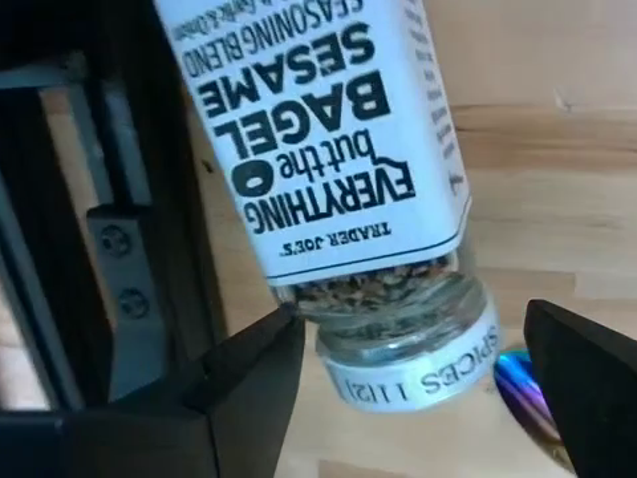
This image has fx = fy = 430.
Operator: What would it take, sideways and vertically, for the arm to point at the spice jar at (x=312, y=73)?
Options: left: 0.021 m / down: 0.057 m | right: 0.021 m / down: 0.057 m | left: 0.021 m / up: 0.057 m | right: 0.021 m / up: 0.057 m
Robot: left: 0.021 m / up: 0.057 m
Operator: From where this photo was taken, how far away is the spice jar at (x=312, y=73)?
Options: 0.071 m | 0.046 m
Robot: 0.071 m
